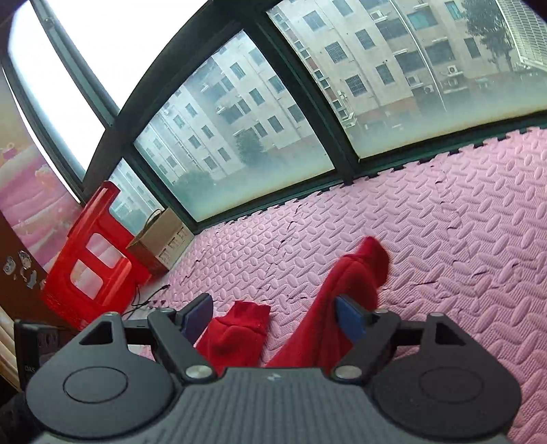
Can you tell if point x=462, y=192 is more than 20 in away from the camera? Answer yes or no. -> no
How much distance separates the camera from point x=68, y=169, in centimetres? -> 99 cm
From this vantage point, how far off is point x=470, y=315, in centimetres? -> 17 cm
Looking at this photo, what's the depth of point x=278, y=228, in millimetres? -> 521 mm
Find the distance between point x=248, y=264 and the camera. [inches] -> 19 in
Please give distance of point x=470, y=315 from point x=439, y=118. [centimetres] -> 39 cm
